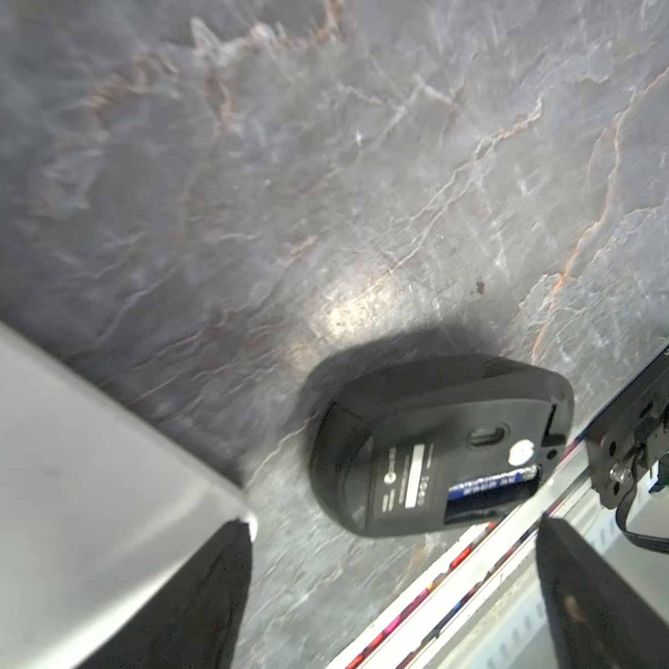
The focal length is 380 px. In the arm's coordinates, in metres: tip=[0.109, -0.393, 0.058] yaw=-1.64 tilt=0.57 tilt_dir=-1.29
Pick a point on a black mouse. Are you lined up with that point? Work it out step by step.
Black mouse: pixel (438, 446)
Where the gripper would land: (353, 497)
Offset right in the picture ≈ 0.025 m
Offset up in the picture ≈ 0.011 m
Picture right, in the arm's axes = (cos(yaw), sin(yaw)) = (cos(-1.64), sin(-1.64)) = (-0.069, -0.998)
Picture up, in the arm's axes = (-sin(yaw), cos(yaw)) = (0.998, -0.069)
Move = offset right * picture right + offset up * picture up = 0.025 * (-0.069, -0.998) + 0.011 * (0.998, -0.069) = (0.009, -0.026) m
Target = tip + move = (0.109, -0.393) + (0.009, -0.026) = (0.118, -0.419) m
Length of the move = sqrt(0.009^2 + (-0.026)^2) = 0.028 m
Lined up (within 0.02 m)? 0.028 >= 0.02, so no
